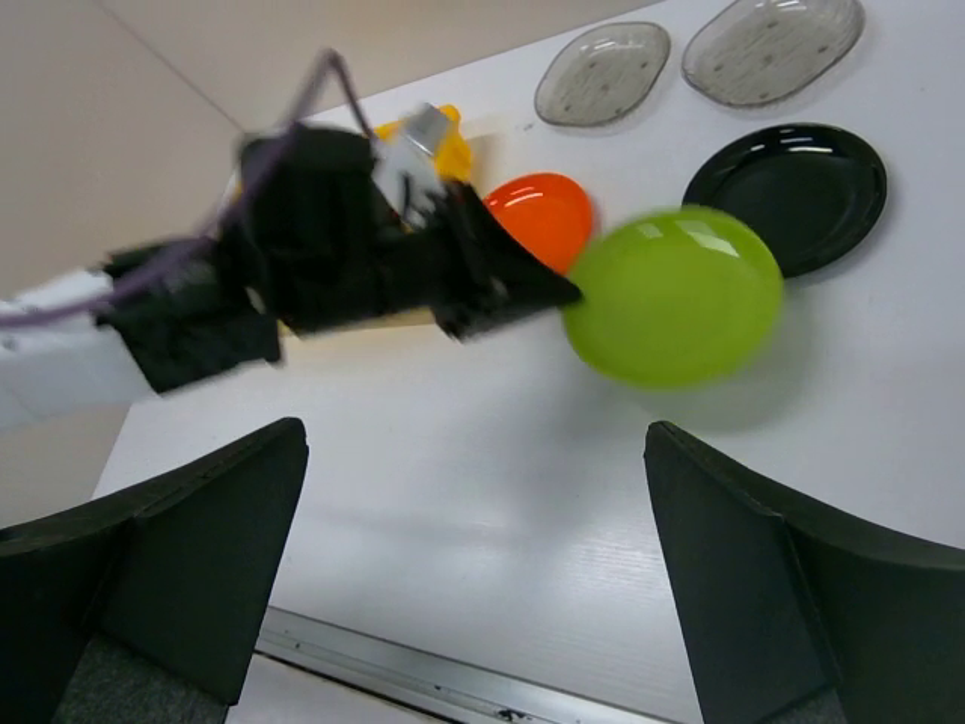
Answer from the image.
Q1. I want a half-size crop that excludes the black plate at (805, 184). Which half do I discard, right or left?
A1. right

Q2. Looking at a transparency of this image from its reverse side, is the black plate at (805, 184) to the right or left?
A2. left

